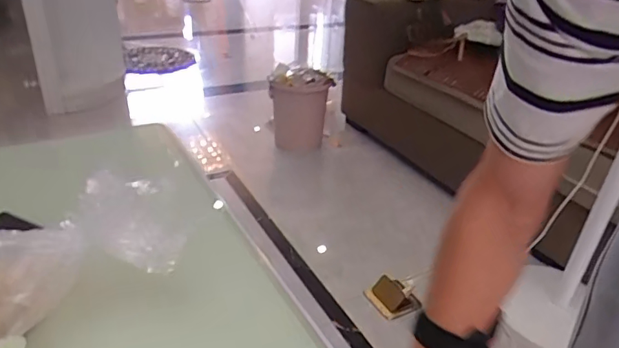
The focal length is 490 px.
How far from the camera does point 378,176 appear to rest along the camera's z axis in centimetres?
163.1

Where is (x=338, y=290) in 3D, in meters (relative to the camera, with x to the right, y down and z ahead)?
(0.085, 0.337, 1.419)

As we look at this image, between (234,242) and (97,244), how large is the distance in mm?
171

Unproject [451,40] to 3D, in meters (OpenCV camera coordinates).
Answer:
(0.540, -0.506, 1.864)

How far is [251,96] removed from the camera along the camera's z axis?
2.769 m

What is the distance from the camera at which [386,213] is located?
1.573 meters

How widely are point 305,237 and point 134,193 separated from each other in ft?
3.276

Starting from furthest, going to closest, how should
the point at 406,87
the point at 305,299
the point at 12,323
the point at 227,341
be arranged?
1. the point at 406,87
2. the point at 305,299
3. the point at 227,341
4. the point at 12,323

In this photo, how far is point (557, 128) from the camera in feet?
1.055

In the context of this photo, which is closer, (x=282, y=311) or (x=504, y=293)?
(x=504, y=293)

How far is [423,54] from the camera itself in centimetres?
180.4

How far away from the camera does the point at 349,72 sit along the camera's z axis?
2.056 m

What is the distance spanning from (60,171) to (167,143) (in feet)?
0.789

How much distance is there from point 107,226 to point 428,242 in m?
1.211

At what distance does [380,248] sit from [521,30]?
4.134 feet

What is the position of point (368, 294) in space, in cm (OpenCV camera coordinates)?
(15.8, 32.1, 131.1)

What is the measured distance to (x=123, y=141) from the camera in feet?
3.614

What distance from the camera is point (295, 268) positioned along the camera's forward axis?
1374 millimetres

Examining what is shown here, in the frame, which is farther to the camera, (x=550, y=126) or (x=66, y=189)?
(x=66, y=189)

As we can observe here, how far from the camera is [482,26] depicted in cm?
192.2

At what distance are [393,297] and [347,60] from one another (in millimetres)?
1106

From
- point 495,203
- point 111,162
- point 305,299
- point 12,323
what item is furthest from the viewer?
point 305,299
